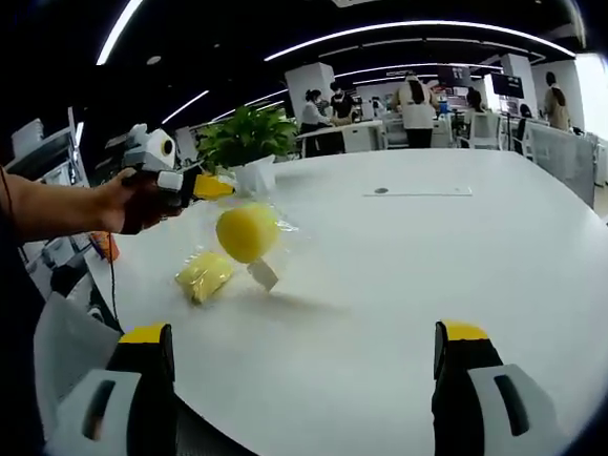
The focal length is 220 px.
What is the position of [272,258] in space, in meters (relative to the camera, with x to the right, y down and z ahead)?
(-0.040, 0.039, 0.277)

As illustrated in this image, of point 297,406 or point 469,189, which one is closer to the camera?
point 297,406

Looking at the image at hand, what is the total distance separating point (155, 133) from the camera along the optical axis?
246 millimetres

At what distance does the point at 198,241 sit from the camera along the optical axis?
0.567m

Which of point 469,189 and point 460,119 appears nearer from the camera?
point 469,189

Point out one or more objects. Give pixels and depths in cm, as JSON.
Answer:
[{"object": "bagged round yellow block", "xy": [247, 233], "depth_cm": 24.7}, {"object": "potted plant", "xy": [242, 141], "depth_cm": 67.3}, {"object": "flatter yellow block", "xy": [205, 274], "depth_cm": 35.3}, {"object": "white table", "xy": [409, 296], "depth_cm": 25.1}]

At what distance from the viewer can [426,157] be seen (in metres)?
0.782

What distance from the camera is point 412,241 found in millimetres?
348

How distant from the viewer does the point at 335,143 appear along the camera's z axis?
11.409 ft

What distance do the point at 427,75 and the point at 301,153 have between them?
4.724 m

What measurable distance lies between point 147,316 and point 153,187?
0.847ft

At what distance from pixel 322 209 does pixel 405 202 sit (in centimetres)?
20.5

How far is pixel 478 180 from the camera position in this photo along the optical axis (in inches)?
19.32

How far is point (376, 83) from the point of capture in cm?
520.8

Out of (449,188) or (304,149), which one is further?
(304,149)

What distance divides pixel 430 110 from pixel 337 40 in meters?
3.176

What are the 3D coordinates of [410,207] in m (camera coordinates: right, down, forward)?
(0.236, -0.046, 0.451)

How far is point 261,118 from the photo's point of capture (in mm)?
686
